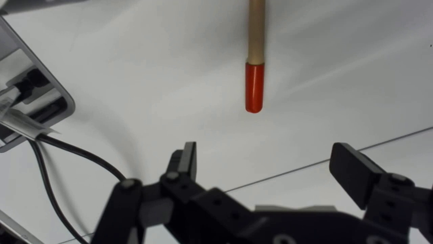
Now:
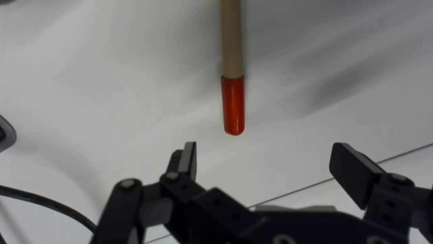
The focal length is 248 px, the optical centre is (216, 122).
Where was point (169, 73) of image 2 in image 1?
[203, 58]
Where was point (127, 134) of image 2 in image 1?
[164, 109]
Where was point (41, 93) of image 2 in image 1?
[99, 72]
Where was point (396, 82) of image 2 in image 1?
[395, 72]
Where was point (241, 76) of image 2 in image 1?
[262, 63]
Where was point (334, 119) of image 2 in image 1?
[340, 103]
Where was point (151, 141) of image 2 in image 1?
[183, 117]
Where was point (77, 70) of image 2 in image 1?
[129, 54]
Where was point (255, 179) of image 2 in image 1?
[269, 154]
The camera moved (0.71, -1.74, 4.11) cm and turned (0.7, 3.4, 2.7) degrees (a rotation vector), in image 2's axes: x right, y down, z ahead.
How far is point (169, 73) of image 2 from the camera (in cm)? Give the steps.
Match in image 1: (203, 58)
Lens distortion: small
Corrected for the turn = (203, 58) rotated by (-0.7, -3.4, -2.7) degrees = (185, 62)
Parallax in x = 185 - 169 = 16 px
Pixels from centre = 185 - 216 = -31 px
Depth = (focal length * move right - pixels from centre * move ahead) / parallax = (248 * 0.71 - (-31) * 4.11) / 16 = (176.08 - (-127.41)) / 16 = 303.49 / 16 = 19.0 cm
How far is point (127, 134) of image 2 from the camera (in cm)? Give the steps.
Match in image 1: (164, 109)
Lens distortion: small
Corrected for the turn = (164, 109) rotated by (-0.7, -3.4, -2.7) degrees = (148, 115)
Parallax in x = 148 - 127 = 21 px
Pixels from centre = 148 - 216 = -68 px
Depth = (focal length * move right - pixels from centre * move ahead) / parallax = (248 * 0.71 - (-68) * 4.11) / 21 = (176.08 - (-279.48)) / 21 = 455.56 / 21 = 21.7 cm
